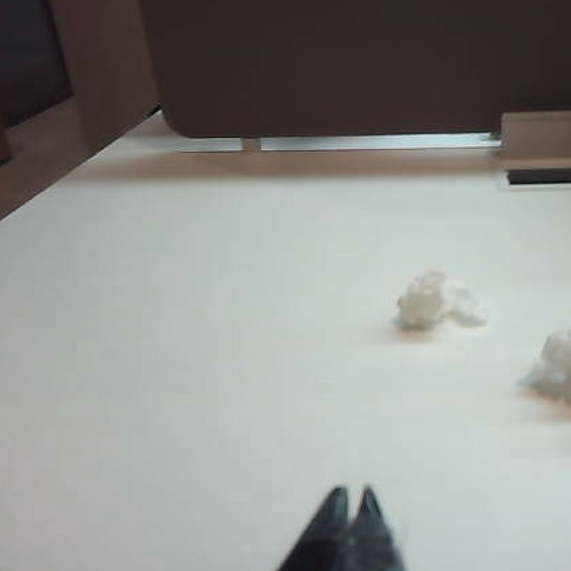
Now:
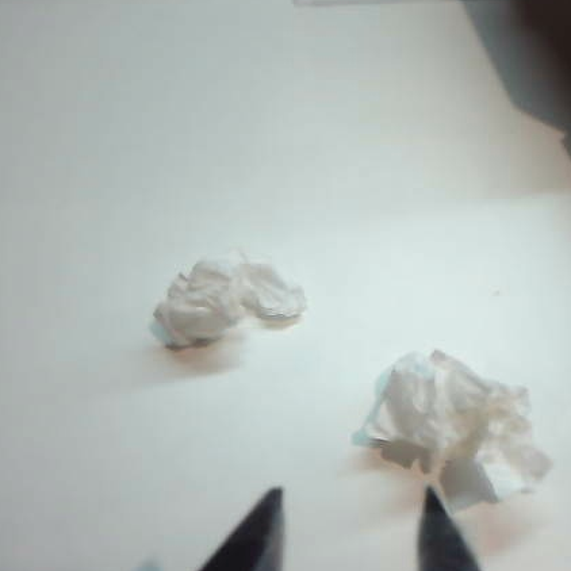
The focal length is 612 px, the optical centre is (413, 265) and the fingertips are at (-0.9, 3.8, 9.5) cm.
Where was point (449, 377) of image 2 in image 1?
out of view
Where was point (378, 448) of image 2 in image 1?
[535, 389]
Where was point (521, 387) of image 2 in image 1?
out of view
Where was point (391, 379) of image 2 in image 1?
[546, 341]
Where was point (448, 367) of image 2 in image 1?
out of view
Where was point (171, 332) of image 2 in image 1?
[404, 311]
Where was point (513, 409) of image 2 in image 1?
out of view
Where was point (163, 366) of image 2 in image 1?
[393, 336]
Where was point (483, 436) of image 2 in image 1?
out of view
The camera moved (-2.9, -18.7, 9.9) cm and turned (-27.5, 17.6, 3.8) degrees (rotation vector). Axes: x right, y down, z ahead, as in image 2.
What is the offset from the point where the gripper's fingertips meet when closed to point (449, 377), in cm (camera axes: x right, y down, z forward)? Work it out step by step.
In image 1: out of view, so can't triangulate
Estimated depth ≈ 24.5 cm
Right of the camera = (x - centre x) * depth / focal length = (449 - 413) * 24.5 / 612 = 1.4 cm
Down from the camera = (y - centre y) * depth / focal length = (377 - 265) * 24.5 / 612 = 4.5 cm
Offset = (right, down, depth) - fingertips = (1.4, 4.5, 24.5) - (-0.9, 3.8, 9.5) = (2.3, 0.7, 15.0) cm
Between the fingers? no
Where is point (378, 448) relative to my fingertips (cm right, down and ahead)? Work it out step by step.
In image 1: (535, 389)
Lens distortion: small
Corrected for the turn = (535, 389) rotated by (27.5, -17.6, -3.8) degrees = (340, 85)
Disparity in y = 85 - 448 = -363 px
Pixels from centre = 85 - 265 = -180 px
Depth = (focal length * move down - pixels from centre * move ahead) / disparity = (612 * (-18.7) - (-180) * 9.9) / (-363) = (-11444.4 - (-1782)) / (-363) = -9662.4 / (-363) = 26.6 cm
Right of the camera = (x - centre x) * depth / focal length = (378 - 413) * 26.6 / 612 = -1.5 cm
Down from the camera = (y - centre y) * depth / focal length = (448 - 265) * 26.6 / 612 = 8.0 cm
Offset = (right, down, depth) - fingertips = (-1.5, 8.0, 26.6) - (-0.9, 3.8, 9.5) = (-0.6, 4.2, 17.1) cm
Between the fingers? no
